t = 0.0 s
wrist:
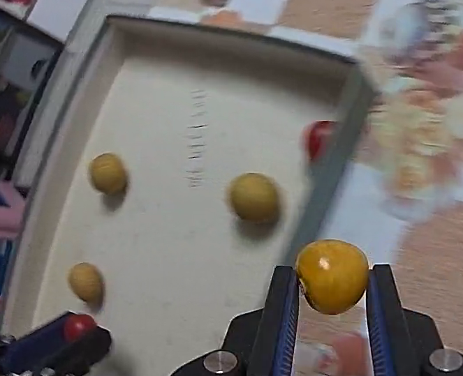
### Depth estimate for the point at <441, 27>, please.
7.8 inches.

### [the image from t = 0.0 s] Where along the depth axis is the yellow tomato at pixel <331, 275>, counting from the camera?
4.4 inches.

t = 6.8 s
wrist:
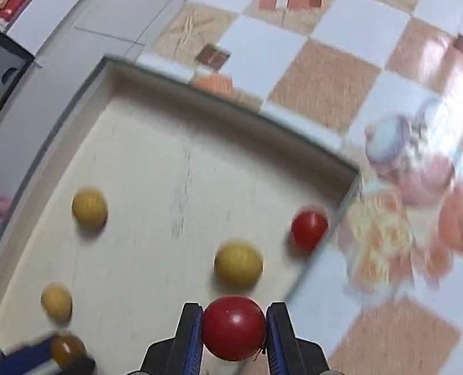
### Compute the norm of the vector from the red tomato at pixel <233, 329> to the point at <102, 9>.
59.5 inches.

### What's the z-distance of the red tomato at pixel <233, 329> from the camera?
4.0 inches.

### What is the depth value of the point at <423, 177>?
7.6 inches.

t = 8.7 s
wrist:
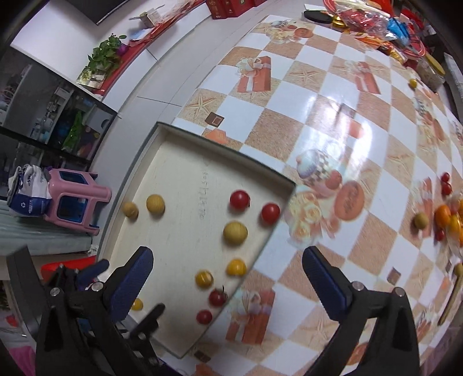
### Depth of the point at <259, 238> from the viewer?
8.1 inches.

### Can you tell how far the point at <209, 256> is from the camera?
8.5 inches.

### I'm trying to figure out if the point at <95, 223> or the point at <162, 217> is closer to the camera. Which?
The point at <162, 217>.

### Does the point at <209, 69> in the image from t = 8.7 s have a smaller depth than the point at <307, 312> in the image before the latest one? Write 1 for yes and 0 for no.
0

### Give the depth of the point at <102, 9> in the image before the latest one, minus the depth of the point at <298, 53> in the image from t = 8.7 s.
40.6 inches.

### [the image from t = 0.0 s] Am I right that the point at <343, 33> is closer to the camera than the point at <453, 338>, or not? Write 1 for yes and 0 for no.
0

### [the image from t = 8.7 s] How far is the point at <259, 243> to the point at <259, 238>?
0.2 inches.

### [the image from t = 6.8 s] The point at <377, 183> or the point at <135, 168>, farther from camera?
The point at <135, 168>.

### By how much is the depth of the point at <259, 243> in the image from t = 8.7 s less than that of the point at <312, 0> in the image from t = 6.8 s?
2.2 inches.

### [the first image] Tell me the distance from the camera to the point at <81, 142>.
12.8 inches.

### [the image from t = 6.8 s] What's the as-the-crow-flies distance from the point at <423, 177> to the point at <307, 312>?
4.3 inches.

